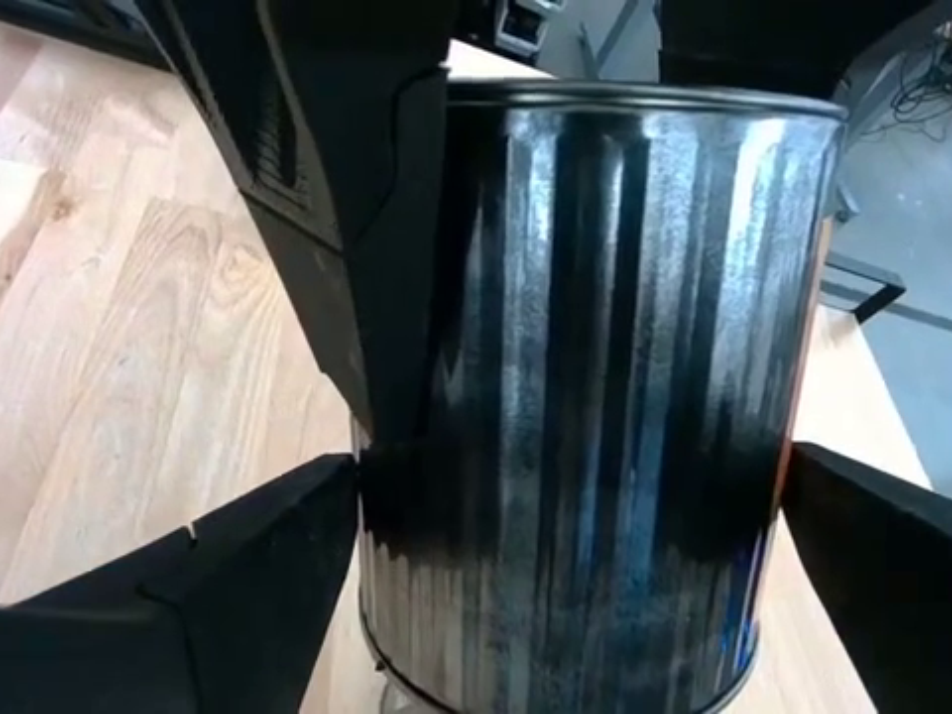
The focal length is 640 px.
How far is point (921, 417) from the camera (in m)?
2.155
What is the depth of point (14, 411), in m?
0.309
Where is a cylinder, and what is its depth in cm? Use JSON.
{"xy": [572, 506], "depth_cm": 8.4}
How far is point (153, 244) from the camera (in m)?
0.392
